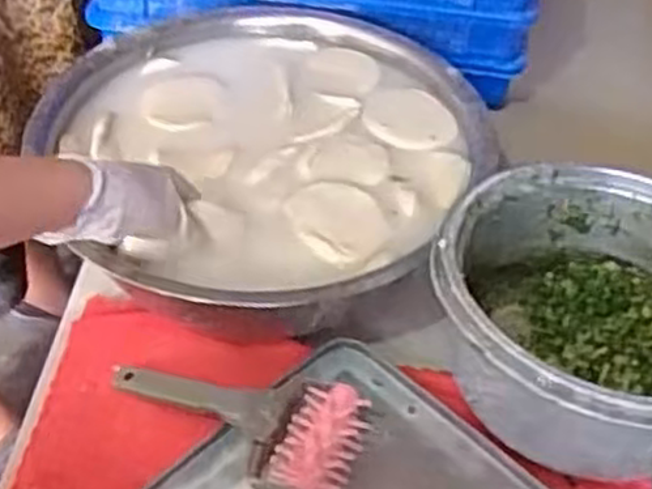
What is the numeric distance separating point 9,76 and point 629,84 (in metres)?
0.708

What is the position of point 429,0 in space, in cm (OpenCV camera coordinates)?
(10.1, -23.9, 90.3)

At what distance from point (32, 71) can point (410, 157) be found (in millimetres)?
564

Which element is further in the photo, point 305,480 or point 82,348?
point 82,348

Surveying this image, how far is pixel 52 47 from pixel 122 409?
584 mm

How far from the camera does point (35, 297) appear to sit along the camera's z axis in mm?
1711

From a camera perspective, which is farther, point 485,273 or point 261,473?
point 485,273

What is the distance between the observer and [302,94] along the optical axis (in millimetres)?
846

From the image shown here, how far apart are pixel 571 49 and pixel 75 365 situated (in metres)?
0.686

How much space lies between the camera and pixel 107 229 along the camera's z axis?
1.999ft

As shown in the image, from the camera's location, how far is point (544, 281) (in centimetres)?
78.6

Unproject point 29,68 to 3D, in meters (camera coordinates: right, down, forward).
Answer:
(-0.356, -0.211, 1.112)

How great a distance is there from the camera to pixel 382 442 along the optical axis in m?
0.686

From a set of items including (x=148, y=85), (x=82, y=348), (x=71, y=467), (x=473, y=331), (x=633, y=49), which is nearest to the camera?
(x=473, y=331)

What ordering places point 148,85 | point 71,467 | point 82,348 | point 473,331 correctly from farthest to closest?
1. point 148,85
2. point 82,348
3. point 71,467
4. point 473,331

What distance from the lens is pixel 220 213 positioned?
69.6 cm

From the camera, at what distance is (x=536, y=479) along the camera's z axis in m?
0.661

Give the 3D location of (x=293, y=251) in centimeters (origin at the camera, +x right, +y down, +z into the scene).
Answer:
(-2.5, 0.5, 71.0)

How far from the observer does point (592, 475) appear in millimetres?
652

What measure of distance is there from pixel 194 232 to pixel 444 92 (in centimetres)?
28.7

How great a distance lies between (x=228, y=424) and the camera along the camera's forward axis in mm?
679

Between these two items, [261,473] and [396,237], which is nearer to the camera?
[261,473]

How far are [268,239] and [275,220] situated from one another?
0.018m
